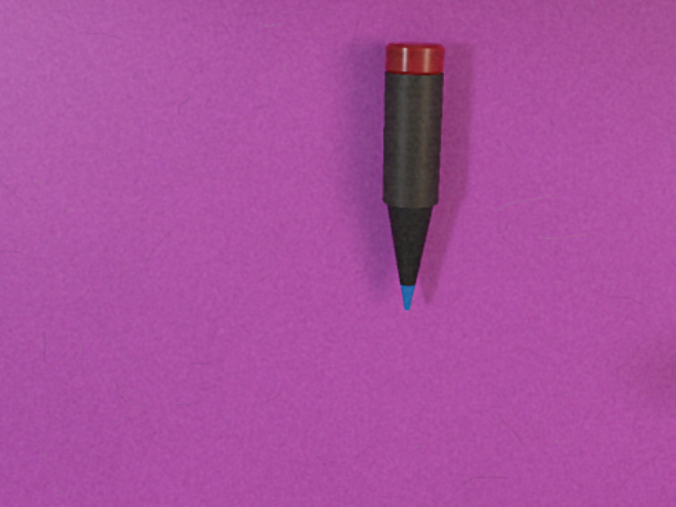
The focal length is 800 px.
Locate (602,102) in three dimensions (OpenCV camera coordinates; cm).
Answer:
(8.6, -4.9, 25.3)

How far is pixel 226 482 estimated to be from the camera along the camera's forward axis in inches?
12.18

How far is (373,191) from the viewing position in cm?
27.0

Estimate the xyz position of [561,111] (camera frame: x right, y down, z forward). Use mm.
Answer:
(73, -46, 256)

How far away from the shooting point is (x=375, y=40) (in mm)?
255

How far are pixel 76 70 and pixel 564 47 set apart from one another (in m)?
0.158

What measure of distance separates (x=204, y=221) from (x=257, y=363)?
56 millimetres

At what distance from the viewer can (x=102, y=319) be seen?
293mm

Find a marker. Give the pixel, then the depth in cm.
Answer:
(411,150), 24.6 cm

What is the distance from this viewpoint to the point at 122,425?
1.002 ft

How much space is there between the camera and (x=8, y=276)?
291 millimetres

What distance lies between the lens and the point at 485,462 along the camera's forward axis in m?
0.297

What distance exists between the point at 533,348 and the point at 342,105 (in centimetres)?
10.9

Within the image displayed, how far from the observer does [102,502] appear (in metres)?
0.317
